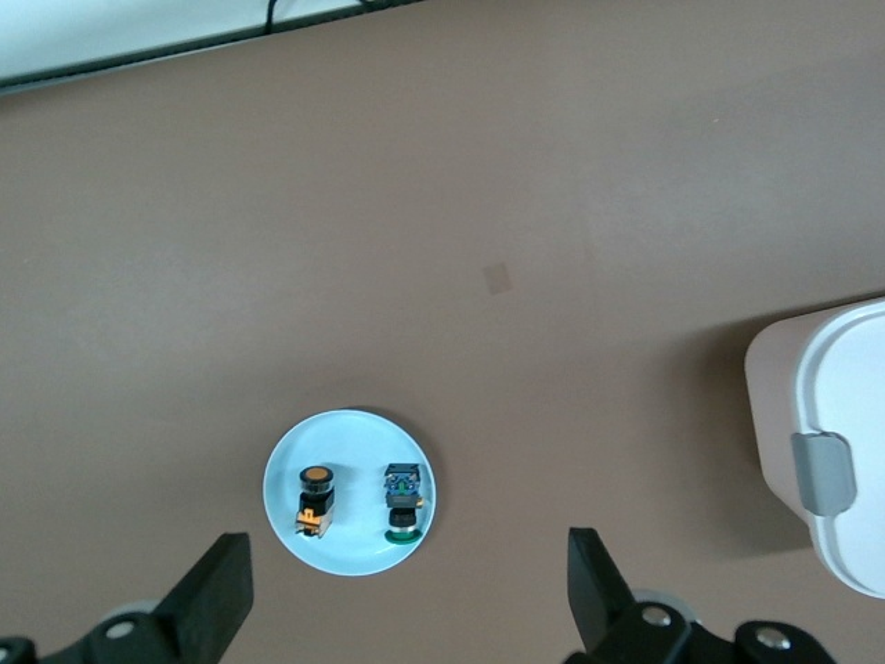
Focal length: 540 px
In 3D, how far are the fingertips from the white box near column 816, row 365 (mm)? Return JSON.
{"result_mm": 368}
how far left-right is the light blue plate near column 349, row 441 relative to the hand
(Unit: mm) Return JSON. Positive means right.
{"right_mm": -96}
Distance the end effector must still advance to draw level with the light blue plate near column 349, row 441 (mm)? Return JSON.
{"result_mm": 405}
